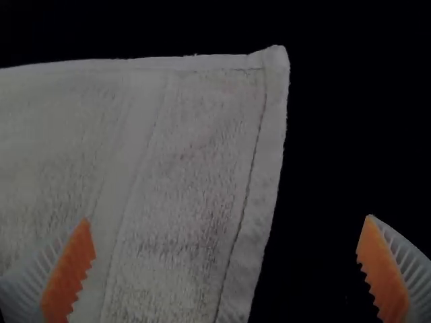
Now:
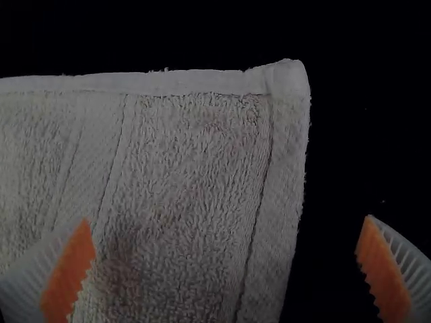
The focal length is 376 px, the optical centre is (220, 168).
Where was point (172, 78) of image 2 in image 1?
[200, 59]
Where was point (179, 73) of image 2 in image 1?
[205, 57]
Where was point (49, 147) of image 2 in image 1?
[110, 105]
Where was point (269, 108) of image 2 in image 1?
[263, 76]
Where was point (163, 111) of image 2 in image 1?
[194, 80]
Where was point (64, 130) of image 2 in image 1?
[122, 94]
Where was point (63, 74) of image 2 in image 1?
[119, 58]
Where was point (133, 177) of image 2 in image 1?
[172, 122]
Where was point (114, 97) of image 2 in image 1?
[159, 72]
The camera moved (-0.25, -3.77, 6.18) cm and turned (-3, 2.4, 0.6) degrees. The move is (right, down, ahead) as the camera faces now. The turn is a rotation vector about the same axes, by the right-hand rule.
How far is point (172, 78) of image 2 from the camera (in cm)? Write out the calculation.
Match in image 1: (200, 59)
Lens distortion: too large to triangulate
Depth ≈ 13.9 cm
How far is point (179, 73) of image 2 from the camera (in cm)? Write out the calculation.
Match in image 1: (205, 57)
Lens distortion: too large to triangulate
Depth ≈ 13.9 cm
